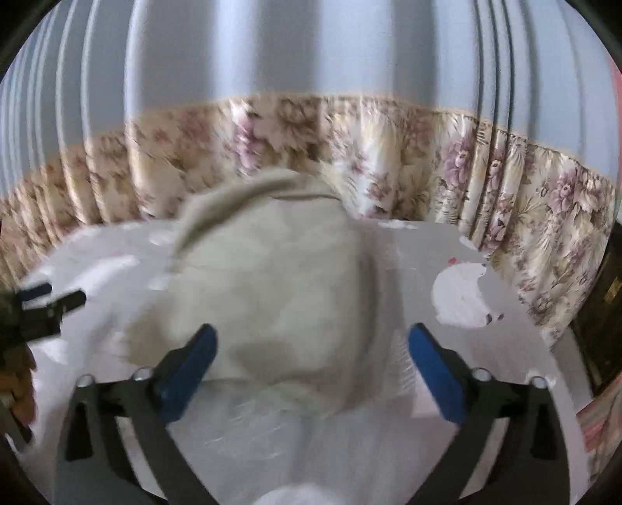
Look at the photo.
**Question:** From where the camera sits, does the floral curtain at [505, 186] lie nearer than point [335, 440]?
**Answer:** No

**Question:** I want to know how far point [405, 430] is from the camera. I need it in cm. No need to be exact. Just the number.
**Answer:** 15

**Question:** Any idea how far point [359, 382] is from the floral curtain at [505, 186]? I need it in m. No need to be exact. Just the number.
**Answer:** 0.54

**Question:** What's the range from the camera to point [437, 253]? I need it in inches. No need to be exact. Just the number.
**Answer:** 14

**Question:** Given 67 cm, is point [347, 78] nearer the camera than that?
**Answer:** Yes

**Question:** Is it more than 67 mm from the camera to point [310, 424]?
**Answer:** Yes

